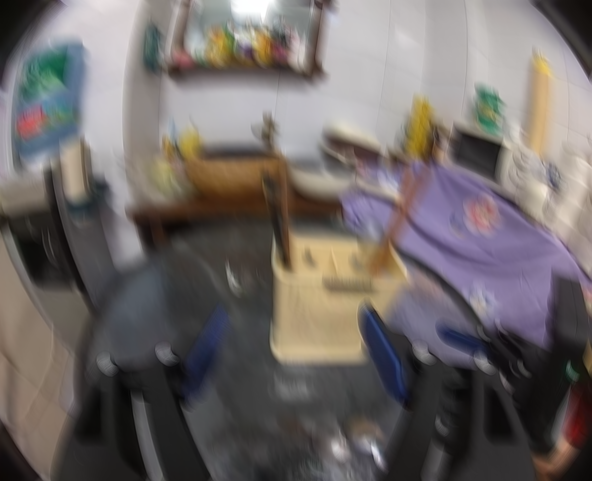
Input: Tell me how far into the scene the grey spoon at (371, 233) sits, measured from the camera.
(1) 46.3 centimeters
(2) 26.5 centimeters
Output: 2
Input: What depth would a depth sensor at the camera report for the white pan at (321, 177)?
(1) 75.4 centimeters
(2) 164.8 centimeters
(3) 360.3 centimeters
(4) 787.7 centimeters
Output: 1
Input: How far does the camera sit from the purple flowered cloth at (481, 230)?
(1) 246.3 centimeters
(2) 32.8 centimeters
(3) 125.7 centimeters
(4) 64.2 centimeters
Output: 4
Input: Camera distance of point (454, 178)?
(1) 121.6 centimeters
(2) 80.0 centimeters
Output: 2
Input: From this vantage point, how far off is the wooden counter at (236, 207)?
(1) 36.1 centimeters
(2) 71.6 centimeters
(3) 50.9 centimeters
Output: 2
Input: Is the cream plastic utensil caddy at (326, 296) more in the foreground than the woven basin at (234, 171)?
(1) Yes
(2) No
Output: 1
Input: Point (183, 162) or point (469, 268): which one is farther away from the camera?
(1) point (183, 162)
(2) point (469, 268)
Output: 1
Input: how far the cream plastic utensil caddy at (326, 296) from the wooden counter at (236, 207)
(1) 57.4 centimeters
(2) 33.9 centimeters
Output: 1
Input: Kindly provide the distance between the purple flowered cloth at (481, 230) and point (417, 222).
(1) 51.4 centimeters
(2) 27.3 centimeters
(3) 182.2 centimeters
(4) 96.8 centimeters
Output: 2
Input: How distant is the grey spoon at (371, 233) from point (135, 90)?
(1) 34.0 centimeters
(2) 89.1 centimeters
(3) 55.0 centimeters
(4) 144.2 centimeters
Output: 2
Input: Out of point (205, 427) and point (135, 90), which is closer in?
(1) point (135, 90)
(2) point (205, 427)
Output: 2
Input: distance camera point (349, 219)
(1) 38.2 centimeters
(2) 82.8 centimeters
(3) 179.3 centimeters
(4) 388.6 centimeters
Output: 2
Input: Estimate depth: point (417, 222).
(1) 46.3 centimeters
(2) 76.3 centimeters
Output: 2
